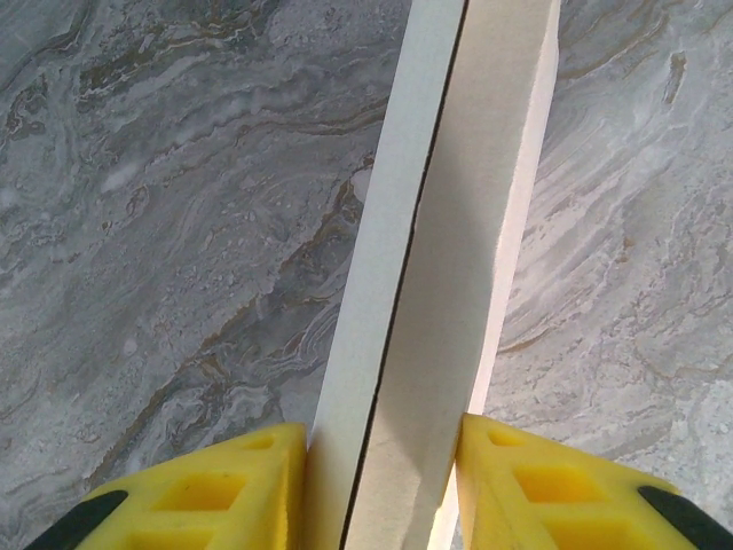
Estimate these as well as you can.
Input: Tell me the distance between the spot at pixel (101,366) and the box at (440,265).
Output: 27.9 cm
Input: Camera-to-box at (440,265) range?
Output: 8.5 cm
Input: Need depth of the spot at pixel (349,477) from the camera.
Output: 8.3 cm
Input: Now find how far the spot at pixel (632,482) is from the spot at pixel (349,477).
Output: 4.6 cm
